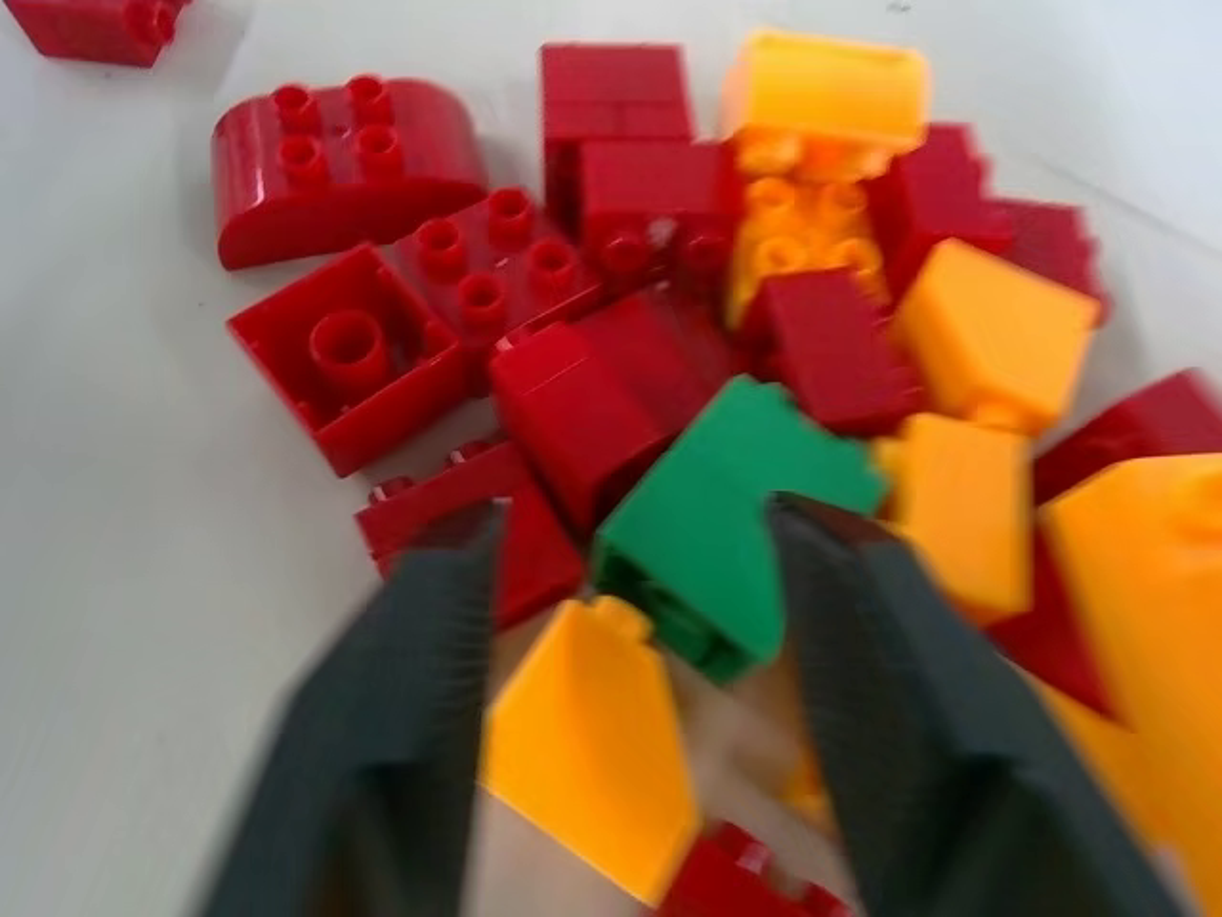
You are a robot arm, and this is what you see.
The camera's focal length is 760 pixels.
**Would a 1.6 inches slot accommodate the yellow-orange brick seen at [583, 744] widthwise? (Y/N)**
Y

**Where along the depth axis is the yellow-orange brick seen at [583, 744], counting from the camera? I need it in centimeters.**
Somewhere near 10.5 centimeters.

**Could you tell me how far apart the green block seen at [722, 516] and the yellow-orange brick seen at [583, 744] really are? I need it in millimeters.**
Straight line: 39 millimeters.

